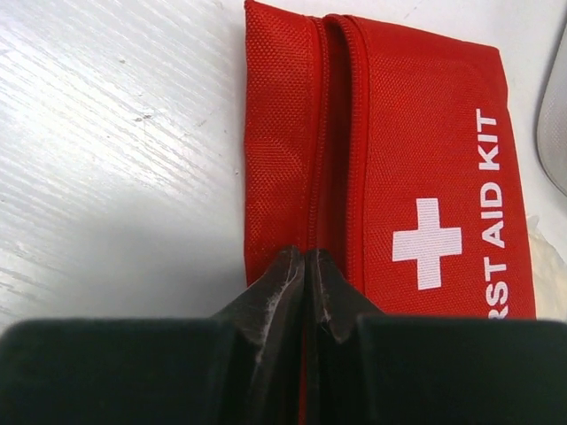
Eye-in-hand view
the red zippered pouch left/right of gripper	Right.
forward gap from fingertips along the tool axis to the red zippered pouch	0.019 m.
